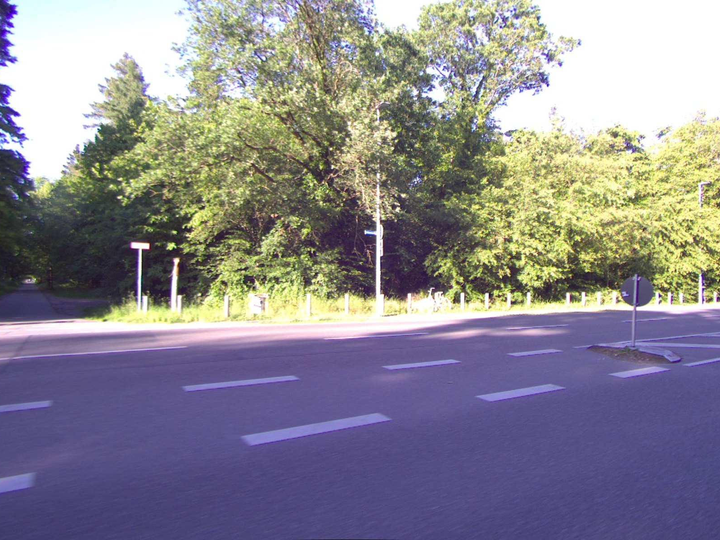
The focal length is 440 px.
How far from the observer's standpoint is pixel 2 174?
1660cm

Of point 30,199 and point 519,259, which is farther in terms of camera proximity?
point 519,259

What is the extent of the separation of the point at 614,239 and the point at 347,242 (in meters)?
15.7

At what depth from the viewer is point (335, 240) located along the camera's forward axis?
933 inches

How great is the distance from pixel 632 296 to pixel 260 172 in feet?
49.2

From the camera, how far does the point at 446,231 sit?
25.4 metres

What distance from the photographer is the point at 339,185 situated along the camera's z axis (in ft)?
76.3

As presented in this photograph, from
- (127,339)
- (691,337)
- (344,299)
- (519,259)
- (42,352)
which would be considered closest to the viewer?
(42,352)

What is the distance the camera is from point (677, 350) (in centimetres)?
908

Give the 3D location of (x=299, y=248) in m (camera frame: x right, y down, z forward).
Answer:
(-2.88, -1.01, 21.15)

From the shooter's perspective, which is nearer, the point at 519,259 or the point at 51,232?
the point at 519,259

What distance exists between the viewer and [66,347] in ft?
25.6

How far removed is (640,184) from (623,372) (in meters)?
36.7

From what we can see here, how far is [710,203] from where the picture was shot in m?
34.8

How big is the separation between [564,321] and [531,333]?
3637 millimetres

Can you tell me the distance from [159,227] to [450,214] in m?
16.3

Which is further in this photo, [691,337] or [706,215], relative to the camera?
[706,215]

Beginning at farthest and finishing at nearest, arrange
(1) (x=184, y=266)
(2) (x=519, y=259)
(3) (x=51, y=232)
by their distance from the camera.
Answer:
1. (3) (x=51, y=232)
2. (2) (x=519, y=259)
3. (1) (x=184, y=266)

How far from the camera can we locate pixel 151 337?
9.12 meters

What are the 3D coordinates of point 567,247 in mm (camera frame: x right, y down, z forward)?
(12271, -1304, 26601)

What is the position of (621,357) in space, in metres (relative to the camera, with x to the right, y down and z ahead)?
(4.75, 1.54, 8.18)

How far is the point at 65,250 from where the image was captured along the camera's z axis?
5634cm

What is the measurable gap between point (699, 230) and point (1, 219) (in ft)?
133
